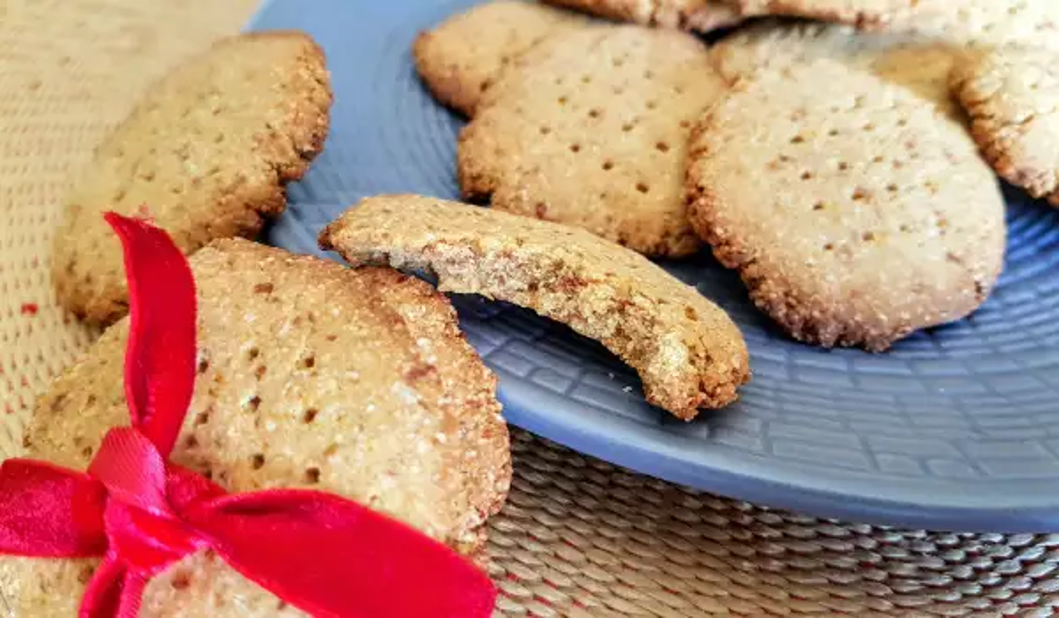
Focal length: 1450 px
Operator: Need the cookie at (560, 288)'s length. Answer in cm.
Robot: 6.2 centimetres
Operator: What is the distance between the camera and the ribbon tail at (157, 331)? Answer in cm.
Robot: 19.8 centimetres
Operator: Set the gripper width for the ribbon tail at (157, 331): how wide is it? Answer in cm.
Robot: 0.9 centimetres
